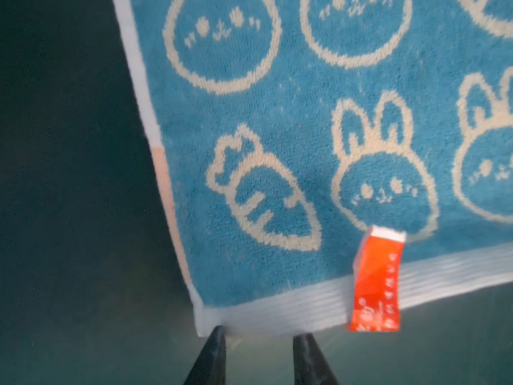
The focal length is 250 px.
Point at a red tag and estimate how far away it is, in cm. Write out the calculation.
Pixel: (377, 259)
Edge pixels: (355, 278), (398, 281)
Size in pixels = sqrt((398 - 355)^2 + (281 - 278)^2) = 43 px
Physical size ≈ 1.6 cm
Depth = focal length * physical size / size in pixels = 250 * 1.6 / 43 = 9.3 cm
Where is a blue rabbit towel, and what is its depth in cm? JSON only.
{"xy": [355, 90], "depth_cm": 11.4}
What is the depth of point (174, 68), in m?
0.110
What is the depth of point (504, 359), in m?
0.136
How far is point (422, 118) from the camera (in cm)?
11.6
